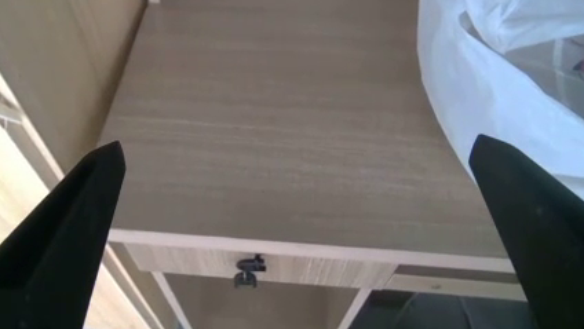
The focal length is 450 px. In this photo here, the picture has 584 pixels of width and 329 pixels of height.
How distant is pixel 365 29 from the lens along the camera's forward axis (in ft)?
1.906

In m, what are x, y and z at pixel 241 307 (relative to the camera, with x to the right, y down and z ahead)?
(-0.106, 0.302, 0.949)

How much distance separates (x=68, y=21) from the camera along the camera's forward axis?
0.411 m

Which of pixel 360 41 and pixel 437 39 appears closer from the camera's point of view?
pixel 437 39

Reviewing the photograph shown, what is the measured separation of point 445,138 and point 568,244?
41.1cm

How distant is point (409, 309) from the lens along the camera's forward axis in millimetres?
1097

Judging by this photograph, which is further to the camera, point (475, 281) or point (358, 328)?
point (358, 328)

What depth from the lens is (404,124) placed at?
0.497 meters

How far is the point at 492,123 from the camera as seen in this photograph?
0.376m

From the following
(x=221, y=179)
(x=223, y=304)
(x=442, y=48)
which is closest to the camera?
(x=442, y=48)

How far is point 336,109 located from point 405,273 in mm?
192

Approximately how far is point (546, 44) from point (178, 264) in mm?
493

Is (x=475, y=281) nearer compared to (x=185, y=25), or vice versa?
(x=475, y=281)

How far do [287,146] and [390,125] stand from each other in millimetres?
114

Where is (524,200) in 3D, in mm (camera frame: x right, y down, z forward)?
(53, 8, 109)

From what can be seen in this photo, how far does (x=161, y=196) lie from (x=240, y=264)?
10.1 cm

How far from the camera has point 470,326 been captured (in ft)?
3.564

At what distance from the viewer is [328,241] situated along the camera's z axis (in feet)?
1.342

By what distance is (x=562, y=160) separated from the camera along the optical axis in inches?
14.39

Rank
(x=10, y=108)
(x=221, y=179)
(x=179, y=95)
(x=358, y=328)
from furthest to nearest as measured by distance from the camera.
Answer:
(x=358, y=328) → (x=179, y=95) → (x=221, y=179) → (x=10, y=108)

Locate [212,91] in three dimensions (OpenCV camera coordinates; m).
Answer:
(-0.088, -0.080, 0.502)

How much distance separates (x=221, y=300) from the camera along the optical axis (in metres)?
0.951

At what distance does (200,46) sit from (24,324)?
1.644 feet
